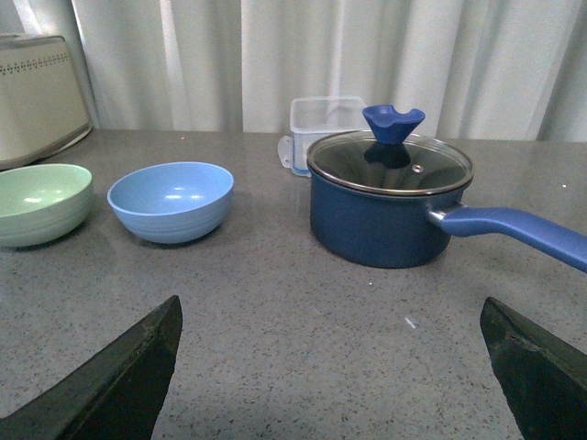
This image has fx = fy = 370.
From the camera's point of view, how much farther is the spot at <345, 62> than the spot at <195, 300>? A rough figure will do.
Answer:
34cm
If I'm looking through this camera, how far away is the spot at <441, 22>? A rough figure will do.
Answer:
61cm
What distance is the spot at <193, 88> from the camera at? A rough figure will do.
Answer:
71cm
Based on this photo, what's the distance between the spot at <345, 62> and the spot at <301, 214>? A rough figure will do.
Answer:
36cm
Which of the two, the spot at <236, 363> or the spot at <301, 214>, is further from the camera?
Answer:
the spot at <301, 214>
